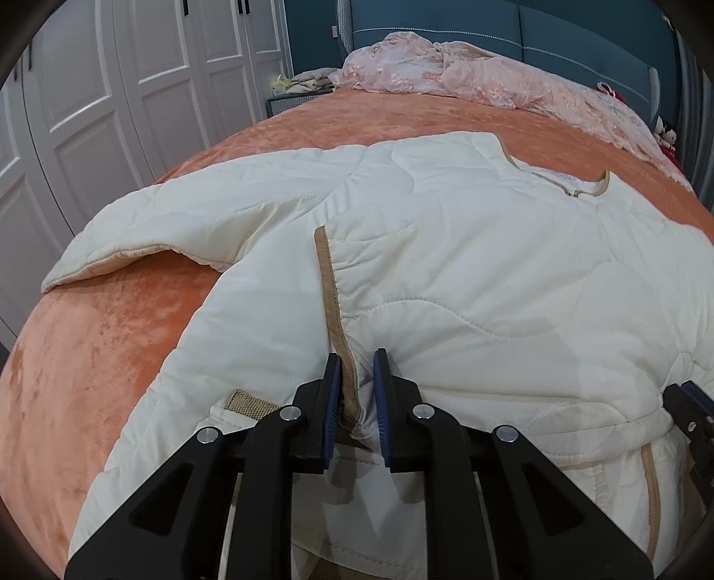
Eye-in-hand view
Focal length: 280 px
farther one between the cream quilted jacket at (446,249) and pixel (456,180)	pixel (456,180)
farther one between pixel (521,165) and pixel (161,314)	pixel (521,165)
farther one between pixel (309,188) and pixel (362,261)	pixel (309,188)
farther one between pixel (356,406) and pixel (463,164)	pixel (463,164)
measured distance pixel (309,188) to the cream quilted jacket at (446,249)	4.2 inches
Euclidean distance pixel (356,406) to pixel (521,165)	12.2 inches
